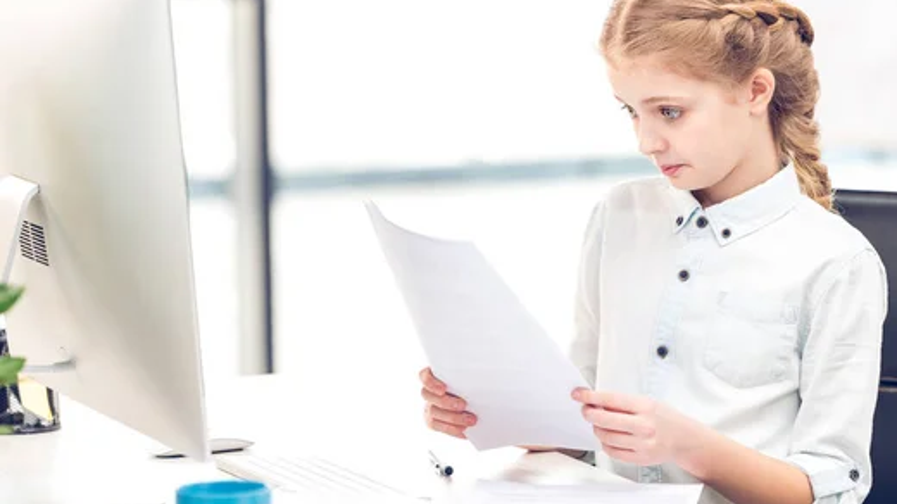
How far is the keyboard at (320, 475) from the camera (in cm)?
296.6
